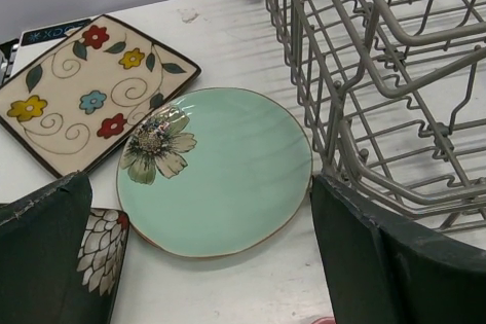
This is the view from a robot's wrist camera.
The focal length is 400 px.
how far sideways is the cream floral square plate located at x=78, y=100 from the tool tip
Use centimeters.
16.8 to the left
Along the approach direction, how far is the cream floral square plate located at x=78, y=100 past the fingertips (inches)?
10.9
